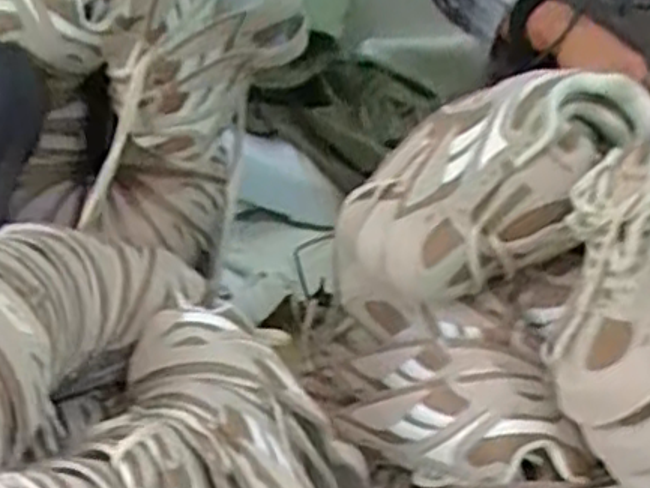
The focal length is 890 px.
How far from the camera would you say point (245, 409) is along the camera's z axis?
0.713 meters

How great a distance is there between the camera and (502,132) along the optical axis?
725 millimetres

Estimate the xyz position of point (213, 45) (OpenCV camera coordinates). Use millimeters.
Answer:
(-105, -186, 835)

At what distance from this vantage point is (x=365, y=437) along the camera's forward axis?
818 millimetres

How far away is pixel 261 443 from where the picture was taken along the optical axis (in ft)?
2.301

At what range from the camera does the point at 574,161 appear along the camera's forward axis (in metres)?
0.699

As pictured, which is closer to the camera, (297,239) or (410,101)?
(297,239)

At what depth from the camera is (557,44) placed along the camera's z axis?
924 mm

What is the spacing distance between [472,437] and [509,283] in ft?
0.512

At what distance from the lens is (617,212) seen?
660mm

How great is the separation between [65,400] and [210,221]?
272mm

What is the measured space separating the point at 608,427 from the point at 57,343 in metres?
0.434

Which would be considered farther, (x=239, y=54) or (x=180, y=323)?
(x=239, y=54)

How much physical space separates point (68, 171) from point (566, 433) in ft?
2.026

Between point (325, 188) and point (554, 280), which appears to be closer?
point (554, 280)

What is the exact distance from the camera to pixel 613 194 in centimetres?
69.2

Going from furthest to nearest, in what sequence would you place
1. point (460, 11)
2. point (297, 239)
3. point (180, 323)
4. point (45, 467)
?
point (297, 239)
point (460, 11)
point (180, 323)
point (45, 467)

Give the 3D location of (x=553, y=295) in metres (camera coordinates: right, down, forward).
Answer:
(0.208, 0.047, 0.818)

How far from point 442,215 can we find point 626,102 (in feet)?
0.565

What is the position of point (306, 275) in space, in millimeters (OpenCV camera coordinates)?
(-27, 47, 1321)

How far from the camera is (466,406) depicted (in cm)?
74.9

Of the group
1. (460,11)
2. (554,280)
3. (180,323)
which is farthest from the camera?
(460,11)

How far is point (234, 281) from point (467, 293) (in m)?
0.549
